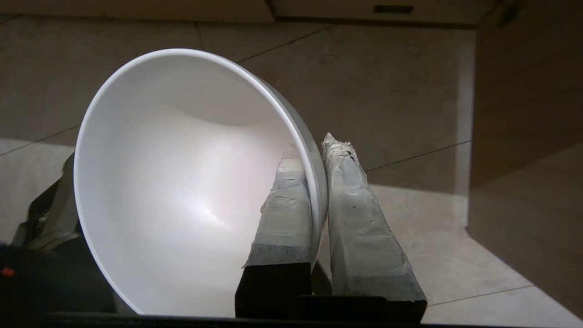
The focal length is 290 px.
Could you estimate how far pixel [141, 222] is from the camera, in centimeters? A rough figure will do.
15 centimeters.
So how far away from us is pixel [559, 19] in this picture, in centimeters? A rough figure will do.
35 centimeters.
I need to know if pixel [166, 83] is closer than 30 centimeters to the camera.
Yes.
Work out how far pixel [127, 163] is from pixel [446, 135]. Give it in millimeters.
640 millimeters.
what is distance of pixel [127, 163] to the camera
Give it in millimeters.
151 millimeters.
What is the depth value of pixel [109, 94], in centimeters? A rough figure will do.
13 centimeters.
